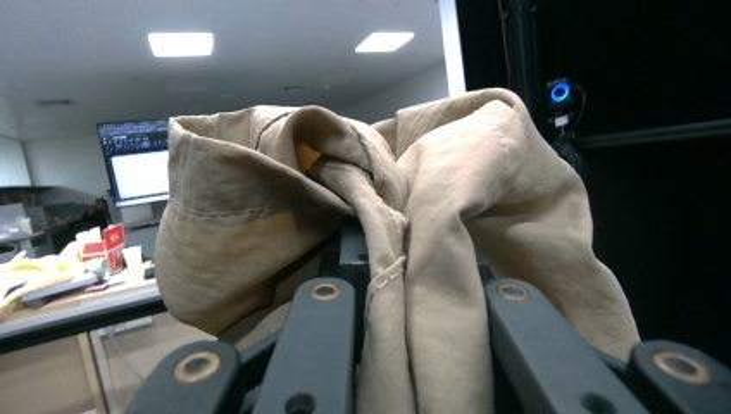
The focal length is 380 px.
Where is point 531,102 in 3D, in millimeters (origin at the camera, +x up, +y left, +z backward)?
(358, -568, -1274)

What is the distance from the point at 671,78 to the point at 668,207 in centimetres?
38.7

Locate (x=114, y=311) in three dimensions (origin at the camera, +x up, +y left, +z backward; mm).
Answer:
(-289, 699, -1034)

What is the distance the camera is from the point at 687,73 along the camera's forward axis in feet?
3.399

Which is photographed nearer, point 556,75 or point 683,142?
point 683,142

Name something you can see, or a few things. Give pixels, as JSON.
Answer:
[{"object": "cloth", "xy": [388, 225]}]

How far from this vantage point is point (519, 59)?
4.123 feet

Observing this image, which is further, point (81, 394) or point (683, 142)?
point (81, 394)

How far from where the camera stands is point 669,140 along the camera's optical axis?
1.108m

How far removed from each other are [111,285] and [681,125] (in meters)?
2.141

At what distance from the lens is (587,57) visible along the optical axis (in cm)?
122.8

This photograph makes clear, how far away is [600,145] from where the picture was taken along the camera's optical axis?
1.261 meters

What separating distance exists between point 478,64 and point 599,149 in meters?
0.509

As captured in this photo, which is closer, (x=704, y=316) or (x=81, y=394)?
(x=704, y=316)

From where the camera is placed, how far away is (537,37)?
1.282 meters

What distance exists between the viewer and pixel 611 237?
1315mm

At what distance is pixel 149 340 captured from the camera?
1.566 meters

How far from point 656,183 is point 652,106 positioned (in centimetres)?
24.0
